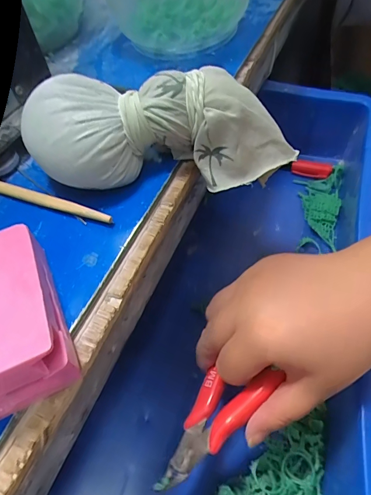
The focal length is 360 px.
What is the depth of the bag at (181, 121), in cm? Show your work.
Endpoints: (22, 140), (277, 125)
True span ~ 13.6 cm
Span in pixels = sqrt((277 - 22)**2 + (140 - 125)**2) = 255 px
Distance from the camera = focal length * true span / span in pixels = 360 * 13.6 / 255 = 19.2 cm
